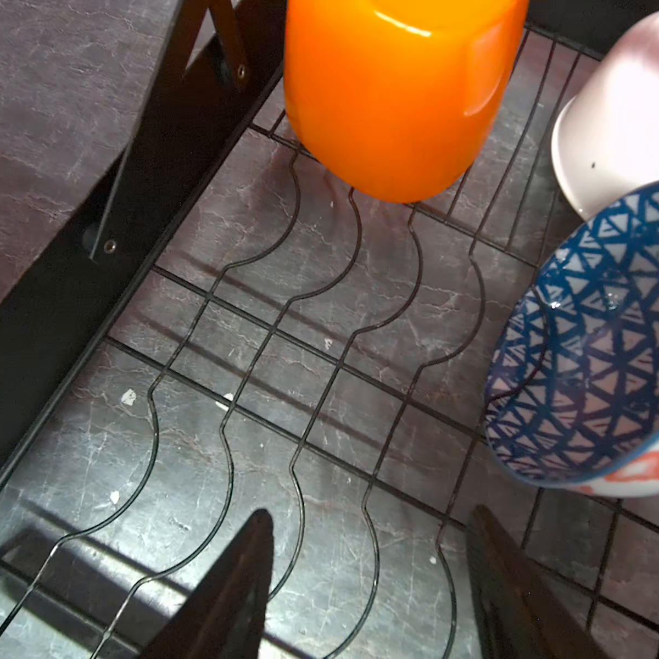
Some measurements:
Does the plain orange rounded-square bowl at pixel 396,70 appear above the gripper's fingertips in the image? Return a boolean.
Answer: True.
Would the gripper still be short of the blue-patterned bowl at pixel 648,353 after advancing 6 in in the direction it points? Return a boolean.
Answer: false
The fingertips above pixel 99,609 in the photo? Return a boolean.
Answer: True.
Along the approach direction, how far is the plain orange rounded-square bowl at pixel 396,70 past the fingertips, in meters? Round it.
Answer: Still 0.10 m.
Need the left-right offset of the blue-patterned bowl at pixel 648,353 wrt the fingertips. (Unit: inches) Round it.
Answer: Roughly 5 in to the right for the blue-patterned bowl at pixel 648,353.
